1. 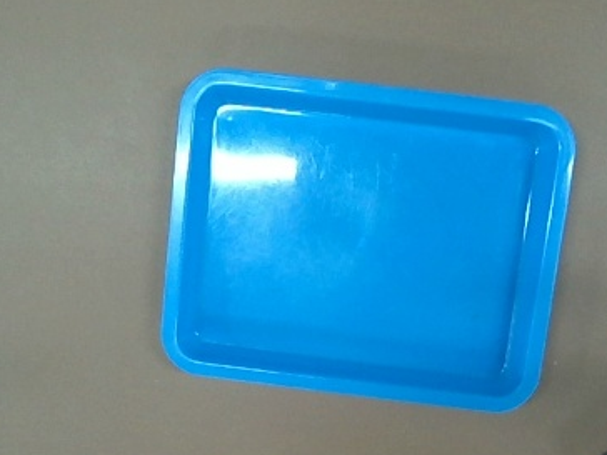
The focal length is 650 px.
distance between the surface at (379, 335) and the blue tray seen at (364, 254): 3.0 inches
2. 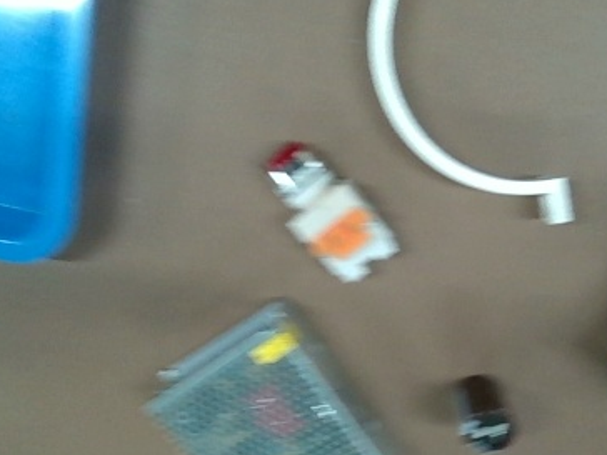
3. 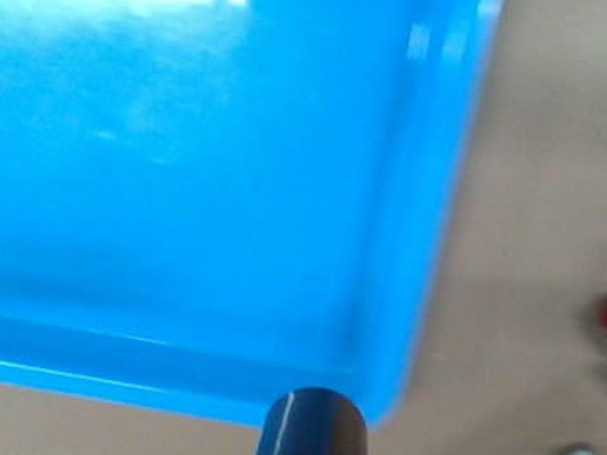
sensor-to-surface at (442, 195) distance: 11.7 inches
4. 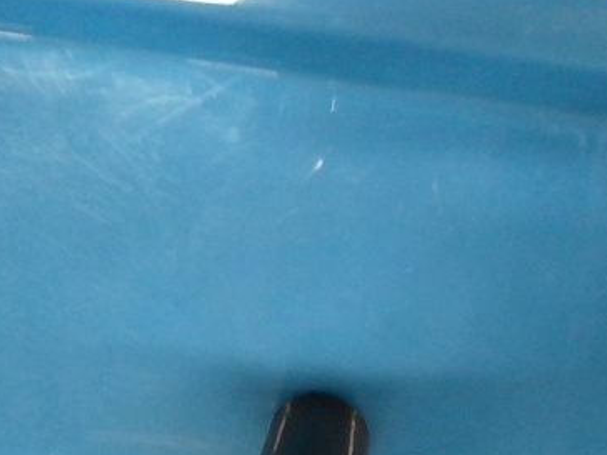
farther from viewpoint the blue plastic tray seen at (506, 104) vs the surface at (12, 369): the surface at (12, 369)
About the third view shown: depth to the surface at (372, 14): 12.0 inches
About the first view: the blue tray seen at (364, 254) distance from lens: 22.9 inches
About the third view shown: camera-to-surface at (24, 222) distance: 13.6 inches
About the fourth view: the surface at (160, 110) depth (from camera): 6.7 inches
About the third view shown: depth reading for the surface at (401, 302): 12.3 inches
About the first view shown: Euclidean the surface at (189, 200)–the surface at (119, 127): 3.8 inches
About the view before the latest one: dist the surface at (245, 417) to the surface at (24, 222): 6.1 inches
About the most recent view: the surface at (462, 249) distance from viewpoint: 6.6 inches
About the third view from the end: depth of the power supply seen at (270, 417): 14.8 inches
